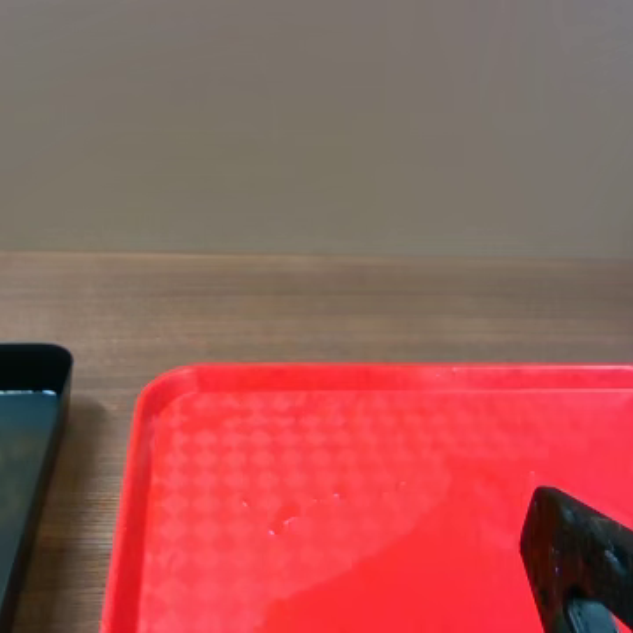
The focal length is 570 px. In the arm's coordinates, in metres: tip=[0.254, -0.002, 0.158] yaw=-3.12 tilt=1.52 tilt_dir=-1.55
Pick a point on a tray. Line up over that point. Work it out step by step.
Tray: at (331, 480)
Spot straight below the gripper: below the image
Offset right in the image ≈ 0.061 m
Offset up in the image ≈ 0.177 m
Image right, in the arm's axes = (cos(yaw), sin(yaw)) = (cos(-3.12), sin(-3.12)) = (-1.000, -0.022)
Image up, in the arm's axes = (-sin(yaw), cos(yaw)) = (0.022, -1.000)
Move = offset right × image right + offset up × image up = 0.061 × (-1.000, -0.022) + 0.177 × (0.022, -1.000) = (-0.057, -0.178) m
Target = tip + move = (0.254, -0.002) + (-0.057, -0.178) = (0.197, -0.180) m
Length of the move = √((-0.057)² + (-0.178)²) = 0.187 m
Lined up already (within 0.02 m)? 0.187 ≥ 0.02, so no
